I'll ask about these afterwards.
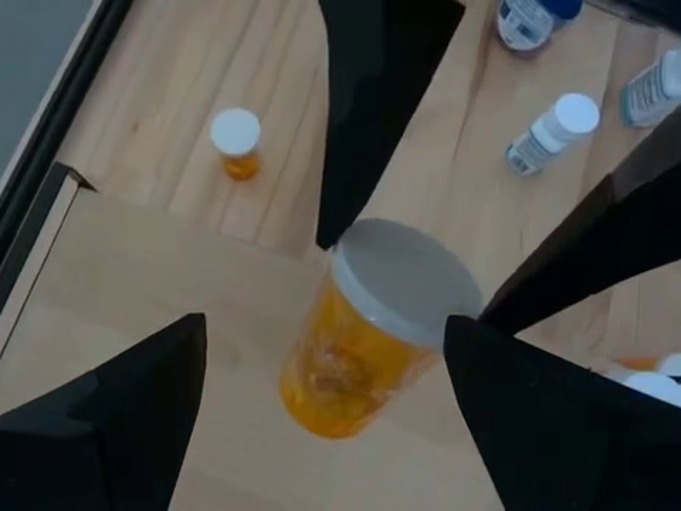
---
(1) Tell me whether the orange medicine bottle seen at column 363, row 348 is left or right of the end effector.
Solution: right
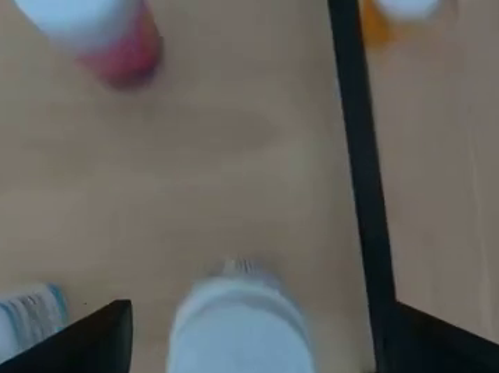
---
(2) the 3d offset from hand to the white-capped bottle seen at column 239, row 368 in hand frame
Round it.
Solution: 0 inches to the left, then 1 inch down, then 1 inch forward
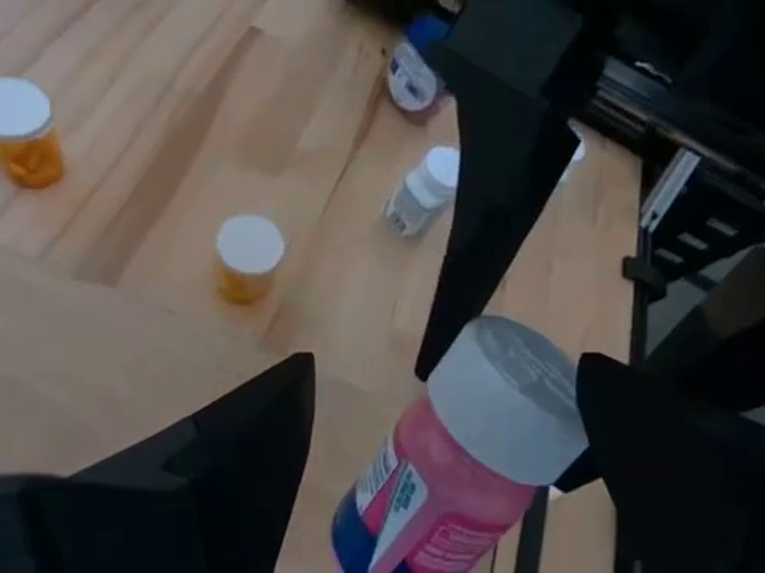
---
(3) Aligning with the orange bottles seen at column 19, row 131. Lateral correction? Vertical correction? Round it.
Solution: 10 inches to the left, then 2 inches up
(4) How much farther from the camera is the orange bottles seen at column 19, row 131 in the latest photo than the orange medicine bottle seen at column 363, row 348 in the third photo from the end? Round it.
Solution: 7 inches
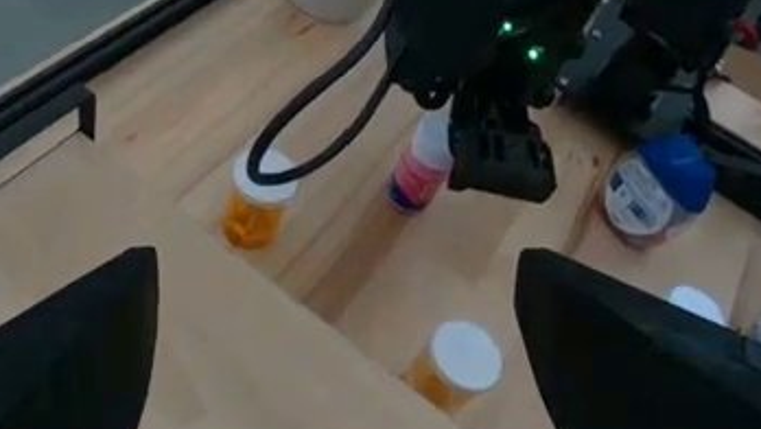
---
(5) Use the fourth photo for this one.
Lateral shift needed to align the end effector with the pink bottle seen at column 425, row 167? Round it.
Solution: 4 inches to the right
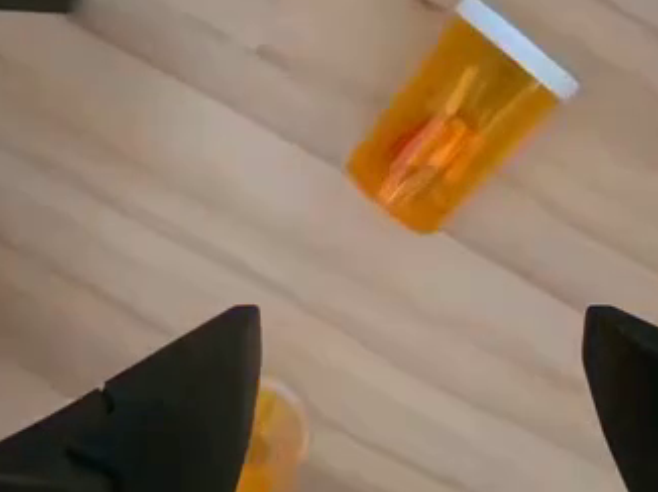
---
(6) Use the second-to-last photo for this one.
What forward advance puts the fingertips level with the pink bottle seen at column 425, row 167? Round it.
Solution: 16 inches
